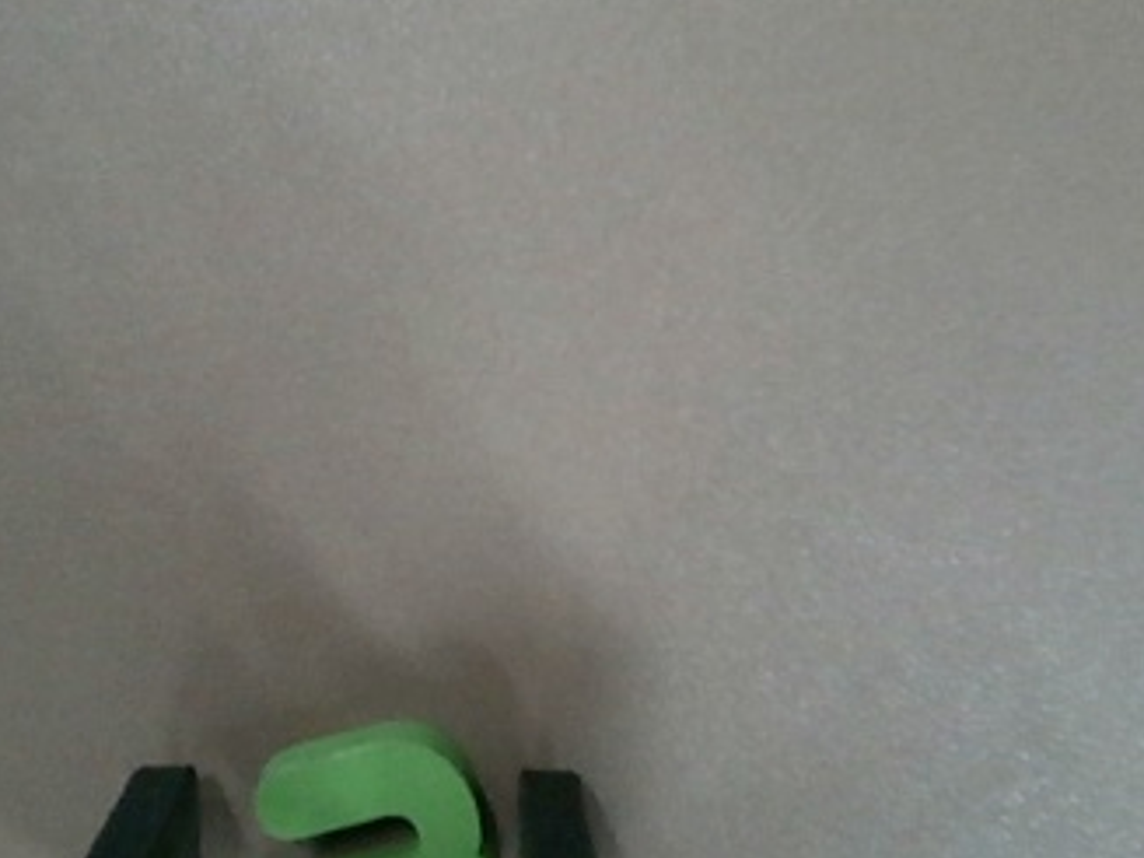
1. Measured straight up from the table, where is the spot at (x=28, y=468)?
about 0.0 centimetres
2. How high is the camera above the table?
about 15.3 centimetres
